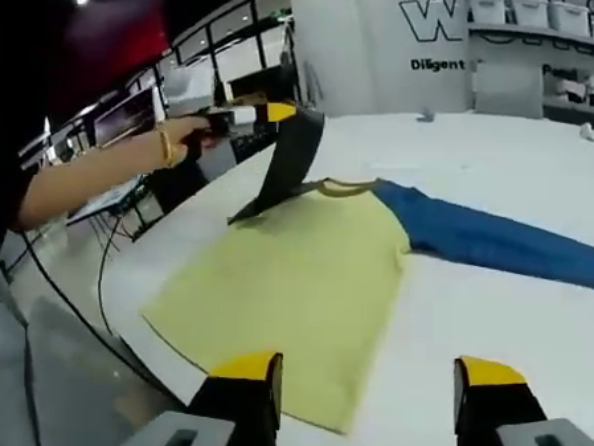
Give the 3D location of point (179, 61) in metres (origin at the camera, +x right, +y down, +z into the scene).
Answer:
(-2.419, -3.005, 4.369)

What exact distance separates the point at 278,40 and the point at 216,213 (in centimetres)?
359.2

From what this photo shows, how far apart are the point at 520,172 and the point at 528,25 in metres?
1.85

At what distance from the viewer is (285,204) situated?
0.56 m

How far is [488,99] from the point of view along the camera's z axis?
1363mm

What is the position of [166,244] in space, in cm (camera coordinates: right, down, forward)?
(-29.7, 4.4, 57.8)

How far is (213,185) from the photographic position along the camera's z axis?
0.83m

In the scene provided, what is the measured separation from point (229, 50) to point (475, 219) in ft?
14.90

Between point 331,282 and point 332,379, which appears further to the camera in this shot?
point 331,282

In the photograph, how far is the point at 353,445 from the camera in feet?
0.55

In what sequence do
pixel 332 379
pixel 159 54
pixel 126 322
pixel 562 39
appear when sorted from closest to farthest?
pixel 332 379, pixel 126 322, pixel 159 54, pixel 562 39

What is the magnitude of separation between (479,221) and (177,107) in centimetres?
46.0

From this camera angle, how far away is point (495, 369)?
70mm

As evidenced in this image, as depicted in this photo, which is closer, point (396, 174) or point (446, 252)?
point (446, 252)

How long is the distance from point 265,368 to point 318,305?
230 millimetres

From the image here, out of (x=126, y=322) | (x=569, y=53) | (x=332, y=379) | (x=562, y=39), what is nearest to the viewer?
(x=332, y=379)

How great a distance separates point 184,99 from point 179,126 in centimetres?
3.6

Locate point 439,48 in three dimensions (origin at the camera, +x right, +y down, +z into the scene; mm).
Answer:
(1236, -1685, 2004)

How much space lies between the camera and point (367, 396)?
0.666ft

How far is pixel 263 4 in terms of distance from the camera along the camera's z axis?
9.976 ft

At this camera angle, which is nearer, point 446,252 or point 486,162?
point 446,252

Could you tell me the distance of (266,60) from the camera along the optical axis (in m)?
3.50

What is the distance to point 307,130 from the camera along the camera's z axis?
0.41m
